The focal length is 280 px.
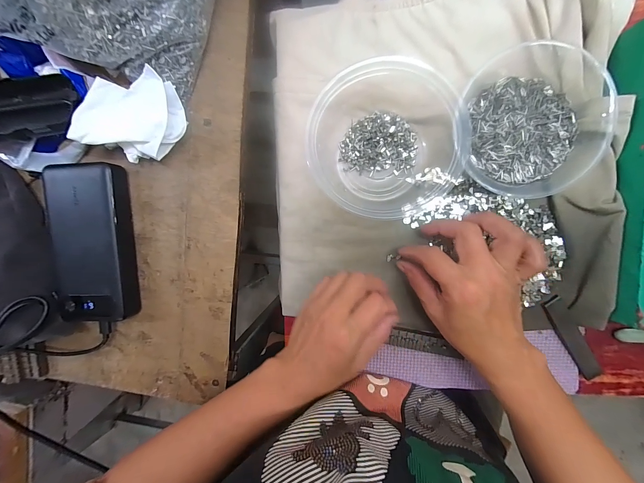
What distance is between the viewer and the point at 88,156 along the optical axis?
288 millimetres

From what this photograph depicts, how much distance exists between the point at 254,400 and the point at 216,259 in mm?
138

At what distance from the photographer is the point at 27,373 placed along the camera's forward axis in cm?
30.7

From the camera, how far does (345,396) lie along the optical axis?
25.4 cm

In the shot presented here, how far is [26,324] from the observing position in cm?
25.7

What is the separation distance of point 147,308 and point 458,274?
31.1 cm

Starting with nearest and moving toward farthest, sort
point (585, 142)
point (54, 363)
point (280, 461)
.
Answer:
point (280, 461) < point (585, 142) < point (54, 363)

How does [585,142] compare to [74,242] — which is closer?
[585,142]

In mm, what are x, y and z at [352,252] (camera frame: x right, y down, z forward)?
(32, 11, 291)

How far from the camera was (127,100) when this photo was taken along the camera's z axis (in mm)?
253

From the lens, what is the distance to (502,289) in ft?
0.717

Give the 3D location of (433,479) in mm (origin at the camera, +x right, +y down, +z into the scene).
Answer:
(80, 171, 199)

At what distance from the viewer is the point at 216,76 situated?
0.880 ft

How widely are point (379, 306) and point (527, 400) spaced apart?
14.4 centimetres

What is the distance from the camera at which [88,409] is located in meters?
0.476

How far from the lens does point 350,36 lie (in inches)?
11.28

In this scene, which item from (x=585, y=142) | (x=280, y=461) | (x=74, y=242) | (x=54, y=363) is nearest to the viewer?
(x=280, y=461)

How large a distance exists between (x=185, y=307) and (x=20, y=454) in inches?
14.23

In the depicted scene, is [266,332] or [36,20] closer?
[36,20]

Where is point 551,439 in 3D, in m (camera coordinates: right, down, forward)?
(0.188, 0.162, 0.227)

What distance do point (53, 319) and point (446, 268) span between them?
0.371 m

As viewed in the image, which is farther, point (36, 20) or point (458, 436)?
point (458, 436)

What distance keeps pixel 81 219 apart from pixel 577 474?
0.485 metres
